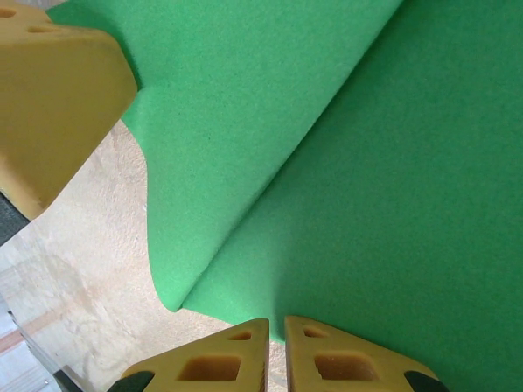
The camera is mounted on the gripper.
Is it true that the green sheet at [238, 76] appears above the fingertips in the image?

yes

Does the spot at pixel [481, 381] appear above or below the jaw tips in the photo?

below

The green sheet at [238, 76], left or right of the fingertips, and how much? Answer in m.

left by 0.008 meters

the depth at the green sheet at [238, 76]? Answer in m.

0.067 meters

